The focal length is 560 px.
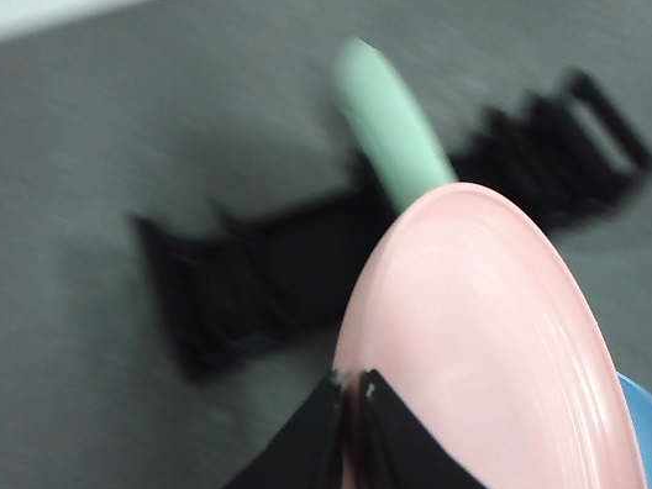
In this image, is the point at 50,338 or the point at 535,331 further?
the point at 50,338

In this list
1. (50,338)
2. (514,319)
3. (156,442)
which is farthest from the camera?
(50,338)

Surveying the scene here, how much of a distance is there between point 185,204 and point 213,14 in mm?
256

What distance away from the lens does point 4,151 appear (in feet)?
1.81

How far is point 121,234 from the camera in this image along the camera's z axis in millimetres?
508

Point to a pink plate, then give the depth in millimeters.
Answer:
(493, 366), 219 millimeters

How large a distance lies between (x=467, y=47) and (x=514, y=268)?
0.46 metres

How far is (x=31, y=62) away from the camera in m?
0.61

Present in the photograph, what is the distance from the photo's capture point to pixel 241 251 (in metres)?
0.47

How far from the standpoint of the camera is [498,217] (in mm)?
241

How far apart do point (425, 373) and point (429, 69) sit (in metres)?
0.49

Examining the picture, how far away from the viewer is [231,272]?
0.48m

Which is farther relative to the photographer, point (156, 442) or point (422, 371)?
point (156, 442)

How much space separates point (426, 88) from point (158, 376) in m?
0.39

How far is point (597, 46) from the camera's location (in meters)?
0.64

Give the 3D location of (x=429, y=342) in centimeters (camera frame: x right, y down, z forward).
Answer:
(3.6, 3.5, 19.6)

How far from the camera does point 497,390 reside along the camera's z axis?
8.53 inches

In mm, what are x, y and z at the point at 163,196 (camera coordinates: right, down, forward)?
(-149, -44, 527)
